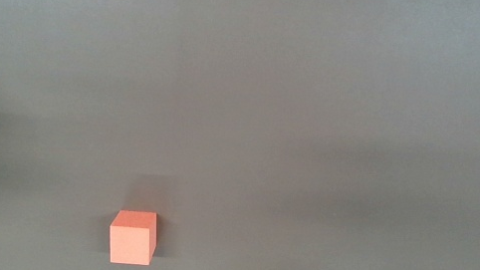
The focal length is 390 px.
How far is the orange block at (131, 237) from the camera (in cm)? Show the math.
Real span: about 8.1 cm
Edge pixels: (131, 263), (133, 211)
Apparent span = sqrt((133 - 131)^2 + (263 - 211)^2) = 52 px
Distance = focal length * real span / apparent span = 390 * 8.1 / 52 = 60.8 cm
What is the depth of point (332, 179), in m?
0.624
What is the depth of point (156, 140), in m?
0.606
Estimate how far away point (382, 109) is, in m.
0.594
